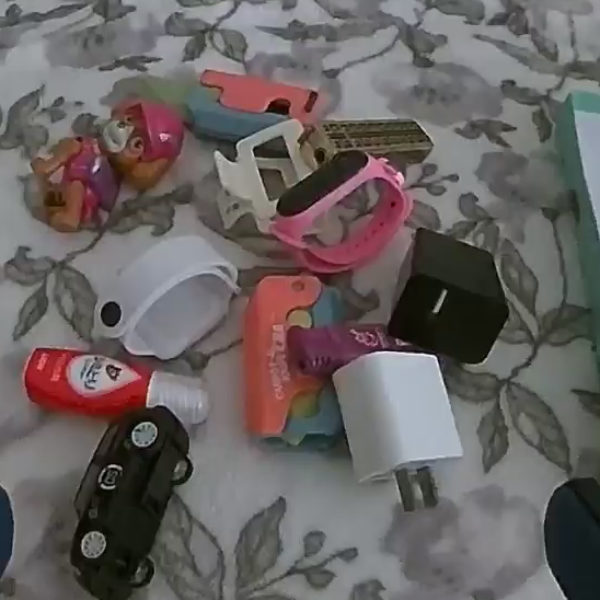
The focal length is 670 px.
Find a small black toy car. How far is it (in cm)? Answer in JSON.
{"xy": [140, 460], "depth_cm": 23.2}
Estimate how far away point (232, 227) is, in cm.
32.4
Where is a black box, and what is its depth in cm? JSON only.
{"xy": [450, 307], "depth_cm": 25.5}
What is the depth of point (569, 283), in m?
0.31
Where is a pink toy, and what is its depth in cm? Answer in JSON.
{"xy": [146, 134], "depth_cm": 31.4}
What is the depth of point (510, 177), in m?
0.34
